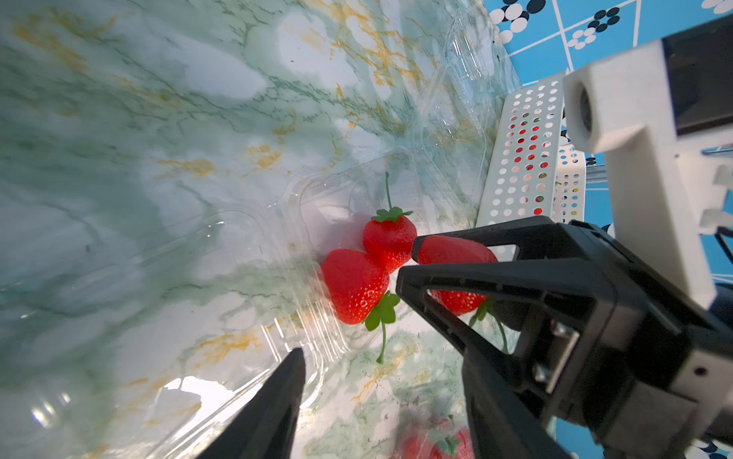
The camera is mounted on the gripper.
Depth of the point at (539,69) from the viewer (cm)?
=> Roughly 46.1cm
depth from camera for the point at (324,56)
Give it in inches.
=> Roughly 6.6in
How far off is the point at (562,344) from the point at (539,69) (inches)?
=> Roughly 21.7in
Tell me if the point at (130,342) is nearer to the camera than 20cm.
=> Yep
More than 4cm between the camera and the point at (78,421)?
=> Yep
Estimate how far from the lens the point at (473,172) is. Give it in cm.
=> Roughly 31.7cm
